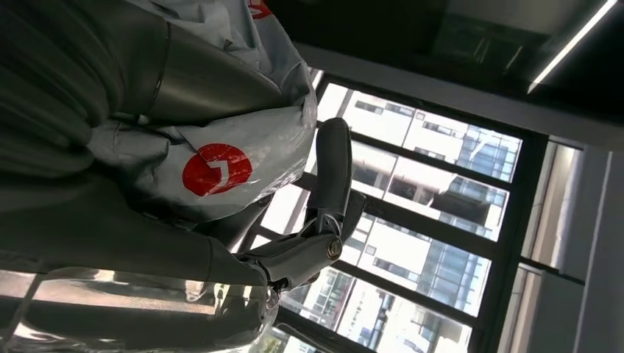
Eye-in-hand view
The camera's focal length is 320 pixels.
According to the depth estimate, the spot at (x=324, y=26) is 343 millimeters from the camera.
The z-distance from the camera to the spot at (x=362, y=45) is 334 millimeters.
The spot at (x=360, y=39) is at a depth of 335 millimeters.
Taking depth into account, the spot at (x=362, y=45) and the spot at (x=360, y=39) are 7 millimeters apart.
